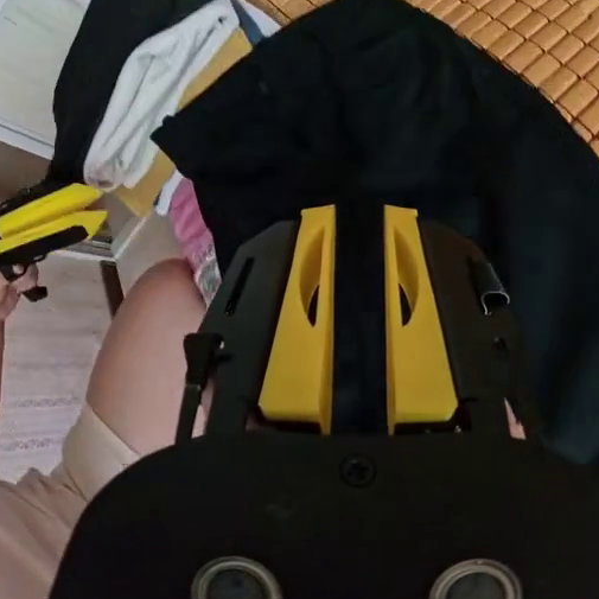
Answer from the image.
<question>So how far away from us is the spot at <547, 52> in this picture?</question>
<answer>0.192 m.</answer>
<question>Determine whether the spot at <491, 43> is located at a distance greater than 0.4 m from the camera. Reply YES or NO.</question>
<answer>NO.</answer>
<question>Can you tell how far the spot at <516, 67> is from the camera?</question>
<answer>0.211 m.</answer>
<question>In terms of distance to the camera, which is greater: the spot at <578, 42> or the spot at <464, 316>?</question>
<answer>The spot at <578, 42>.</answer>
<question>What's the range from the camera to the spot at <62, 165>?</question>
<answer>0.352 m.</answer>
